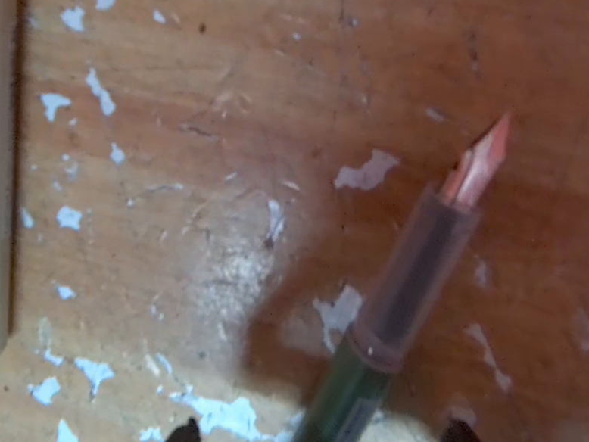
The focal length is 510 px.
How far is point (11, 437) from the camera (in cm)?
13.0
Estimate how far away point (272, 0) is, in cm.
8.9
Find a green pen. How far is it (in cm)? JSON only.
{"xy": [371, 351], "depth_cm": 9.4}
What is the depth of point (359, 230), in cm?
9.6
